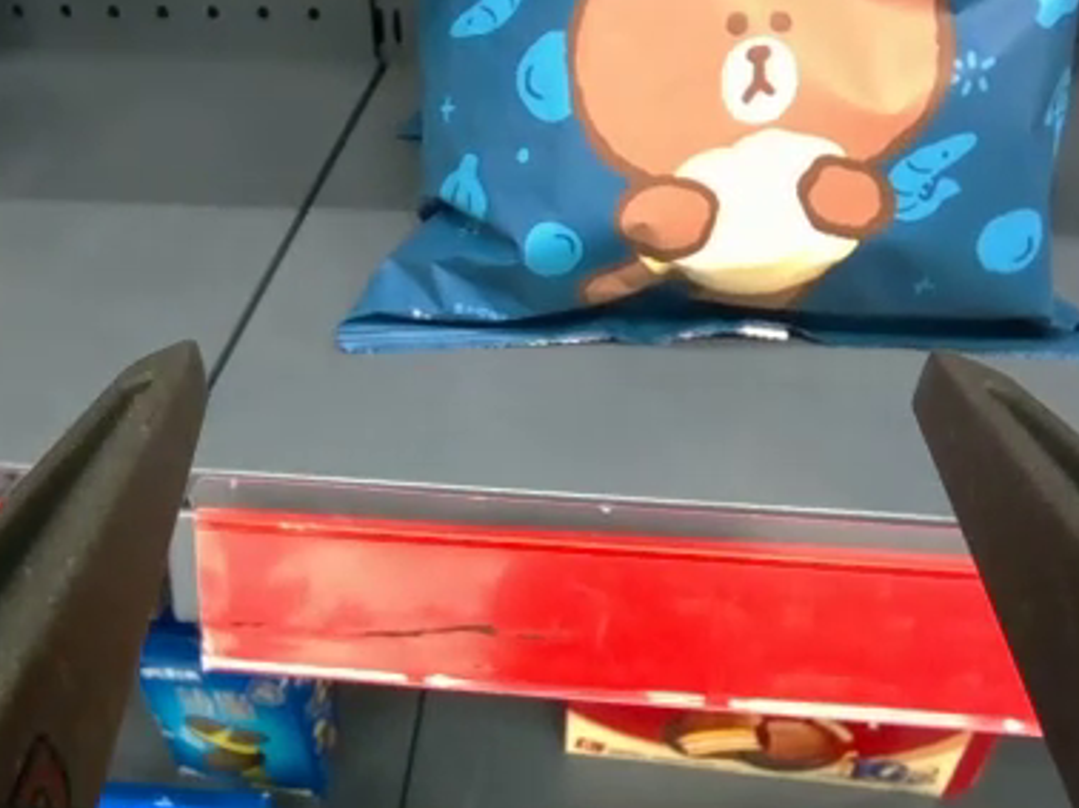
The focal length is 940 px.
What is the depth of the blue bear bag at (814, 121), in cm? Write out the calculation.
Physical size: about 15.3 cm
Endpoints: (422, 119), (1062, 123)
Size in pixels = sqrt((1062 - 422)^2 + (123 - 119)^2) = 640 px
Distance = focal length * physical size / size in pixels = 940 * 15.3 / 640 = 22.5 cm
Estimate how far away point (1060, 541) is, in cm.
9.1
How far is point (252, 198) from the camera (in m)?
0.331
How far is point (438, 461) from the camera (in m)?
0.219
